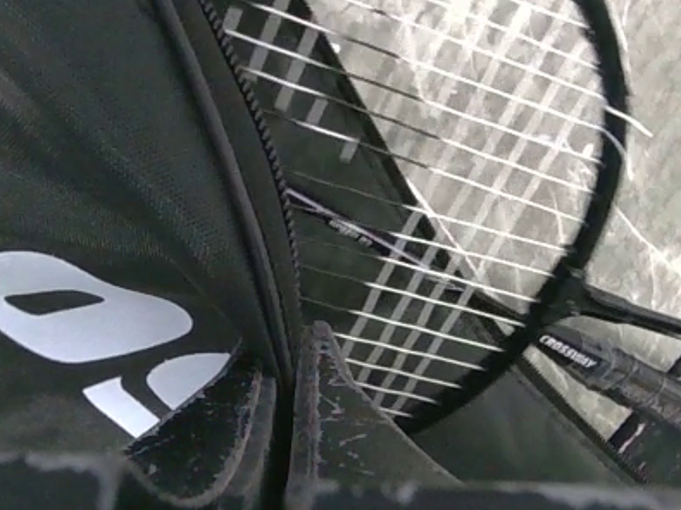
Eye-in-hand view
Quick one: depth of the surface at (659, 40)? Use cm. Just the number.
37.7

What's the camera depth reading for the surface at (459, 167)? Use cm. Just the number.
34.3

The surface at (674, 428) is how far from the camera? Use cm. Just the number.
41.0

